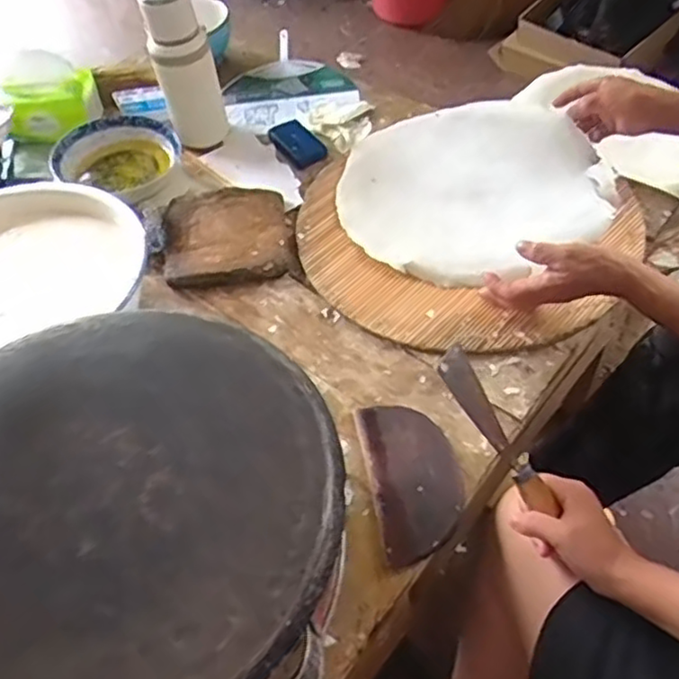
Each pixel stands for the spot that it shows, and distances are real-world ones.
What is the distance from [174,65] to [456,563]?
826 millimetres

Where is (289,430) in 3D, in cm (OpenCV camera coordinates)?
(-3.8, 6.9, 53.3)

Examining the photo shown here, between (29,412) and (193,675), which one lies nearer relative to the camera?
(193,675)

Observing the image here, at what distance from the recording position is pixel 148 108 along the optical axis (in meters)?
1.055

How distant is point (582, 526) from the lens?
52.8 cm

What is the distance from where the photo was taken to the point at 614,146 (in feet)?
3.302

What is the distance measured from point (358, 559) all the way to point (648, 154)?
71.9cm

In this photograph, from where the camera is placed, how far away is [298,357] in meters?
0.770

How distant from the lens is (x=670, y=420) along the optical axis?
30.07 inches

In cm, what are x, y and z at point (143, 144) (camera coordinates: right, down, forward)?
(-27.6, -27.5, 99.1)

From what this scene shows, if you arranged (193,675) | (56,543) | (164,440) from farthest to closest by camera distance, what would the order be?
1. (164,440)
2. (56,543)
3. (193,675)

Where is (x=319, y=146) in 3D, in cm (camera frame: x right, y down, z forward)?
(-2.8, -27.3, 98.9)

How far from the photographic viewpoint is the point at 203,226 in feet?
2.906

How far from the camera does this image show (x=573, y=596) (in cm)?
54.9

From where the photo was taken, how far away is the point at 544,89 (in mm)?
1186

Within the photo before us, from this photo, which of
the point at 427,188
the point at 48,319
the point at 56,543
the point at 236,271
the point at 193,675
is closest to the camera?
the point at 193,675

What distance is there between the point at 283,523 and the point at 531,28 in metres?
1.824

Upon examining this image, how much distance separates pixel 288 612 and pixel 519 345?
0.411 m

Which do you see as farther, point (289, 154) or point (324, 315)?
point (289, 154)

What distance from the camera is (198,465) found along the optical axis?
20.42 inches

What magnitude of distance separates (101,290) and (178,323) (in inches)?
6.01

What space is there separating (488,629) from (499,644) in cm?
1.9

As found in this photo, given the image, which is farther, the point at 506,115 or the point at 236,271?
the point at 506,115
